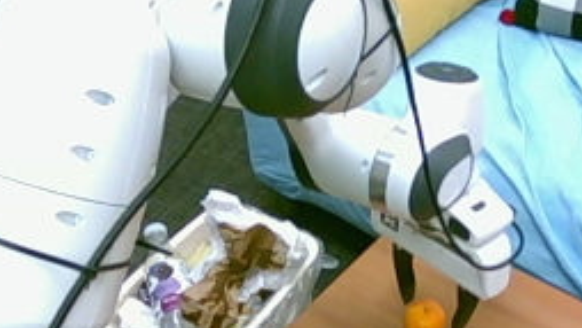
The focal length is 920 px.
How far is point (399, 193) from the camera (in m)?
0.917
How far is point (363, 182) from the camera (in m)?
0.929
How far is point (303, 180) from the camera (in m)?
0.959
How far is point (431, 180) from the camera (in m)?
0.904
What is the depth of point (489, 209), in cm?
103.4
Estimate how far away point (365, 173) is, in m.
0.925
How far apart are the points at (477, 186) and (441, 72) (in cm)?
14.7
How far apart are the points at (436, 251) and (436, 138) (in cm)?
20.8
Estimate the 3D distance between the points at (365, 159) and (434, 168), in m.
0.071
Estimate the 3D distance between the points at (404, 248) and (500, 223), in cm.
16.6
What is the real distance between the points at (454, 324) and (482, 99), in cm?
30.6
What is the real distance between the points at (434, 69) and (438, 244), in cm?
21.7
